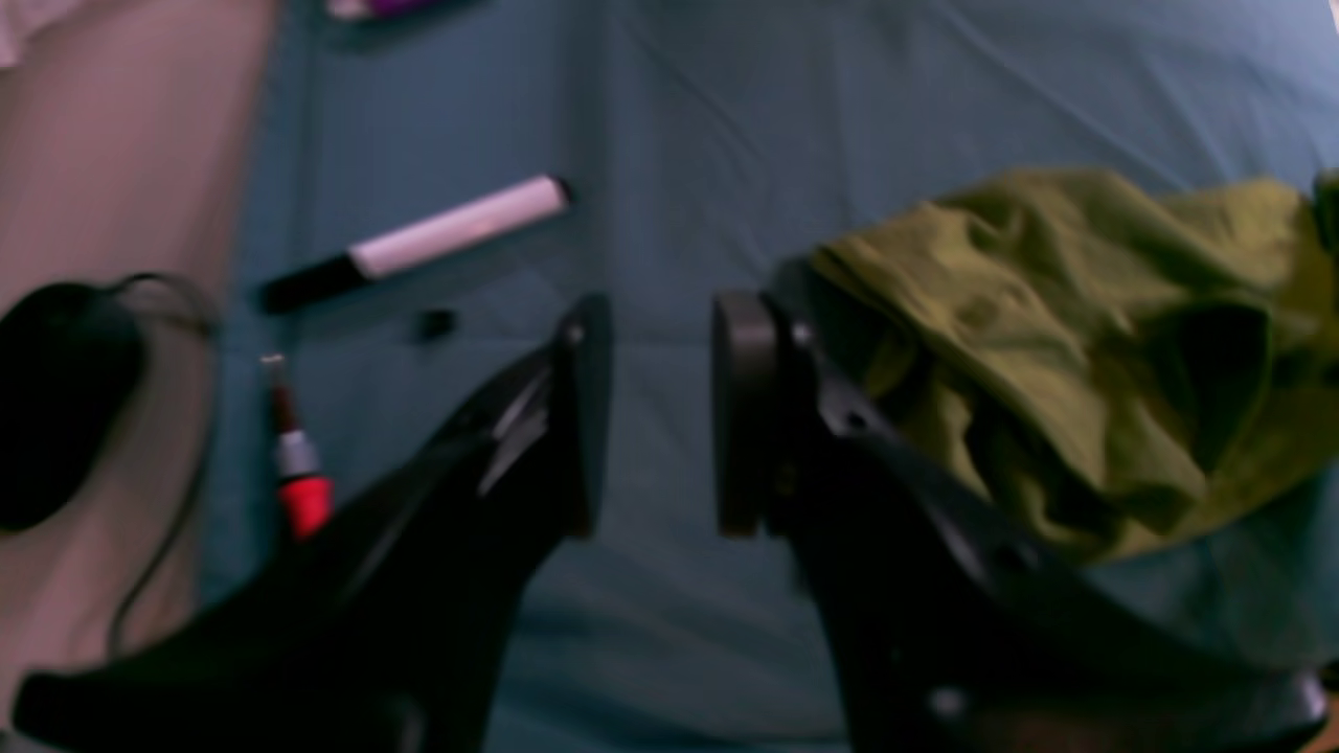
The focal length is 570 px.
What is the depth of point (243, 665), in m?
0.05
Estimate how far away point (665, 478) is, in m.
0.26
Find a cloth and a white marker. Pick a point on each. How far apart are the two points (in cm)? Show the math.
Cloth: at (1104, 369), depth ≈ 27.4 cm
White marker: at (527, 202), depth ≈ 27.7 cm
Difference across the image ≈ 29.2 cm
Depth difference = 27.7 - 27.4 = 0.3 cm
Straight-line distance = √(difference across the image² + depth difference²) = √(29.2² + 0.3²) = 29.2 cm
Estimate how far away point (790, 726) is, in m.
0.24
